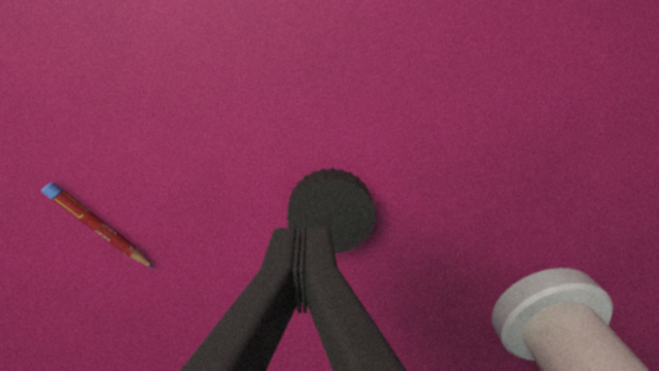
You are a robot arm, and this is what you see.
> Distance of the pen at [94, 223] from the lens? Reply in plain English.
Seen from the camera, the pen at [94, 223] lies at a depth of 22.8 cm.
> hey which is further back, the spot at [592, 19] or the spot at [654, 193]
Reply in plain English.
Of the spot at [592, 19] and the spot at [654, 193], the one sitting further away is the spot at [654, 193].
> Say the depth of the cap at [333, 206]. Reply in plain English.
Along the camera's viewing axis, the cap at [333, 206] is 22.0 cm out.
> Does the spot at [443, 104] lie farther from the camera than the spot at [148, 247]?
no
